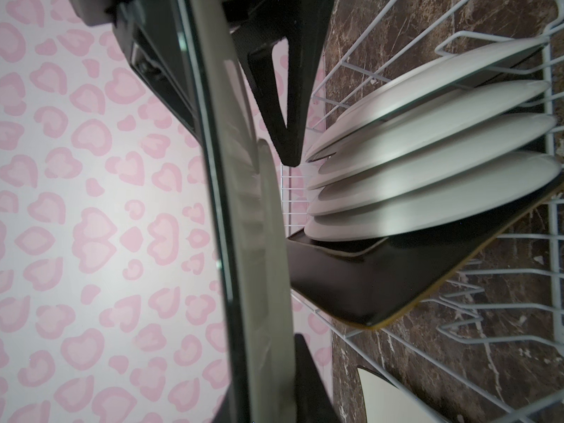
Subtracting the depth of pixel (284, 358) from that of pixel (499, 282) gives 0.168 meters.
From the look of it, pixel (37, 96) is 0.453 meters from the camera.
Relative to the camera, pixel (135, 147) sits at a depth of 0.494 meters.
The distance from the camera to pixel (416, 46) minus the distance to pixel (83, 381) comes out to -0.108 meters.
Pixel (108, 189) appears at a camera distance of 0.476 meters.
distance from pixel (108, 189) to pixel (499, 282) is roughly 0.627 meters
